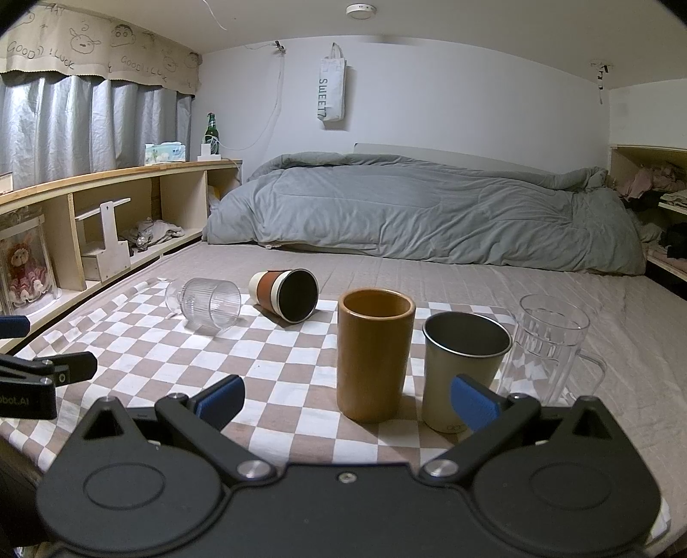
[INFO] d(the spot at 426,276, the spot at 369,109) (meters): 0.881
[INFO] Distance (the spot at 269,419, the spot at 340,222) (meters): 0.889
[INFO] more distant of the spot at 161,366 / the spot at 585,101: spot at 585,101
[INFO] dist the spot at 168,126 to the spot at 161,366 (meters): 1.371
